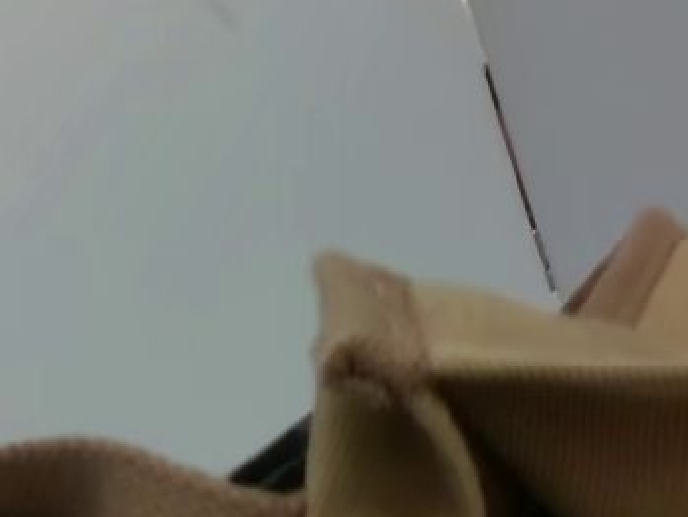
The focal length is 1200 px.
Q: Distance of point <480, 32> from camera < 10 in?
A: no
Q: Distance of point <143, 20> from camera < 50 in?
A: yes
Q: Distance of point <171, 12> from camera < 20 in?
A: no
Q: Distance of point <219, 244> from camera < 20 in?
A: no
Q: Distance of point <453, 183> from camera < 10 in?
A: no
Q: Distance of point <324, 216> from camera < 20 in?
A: no
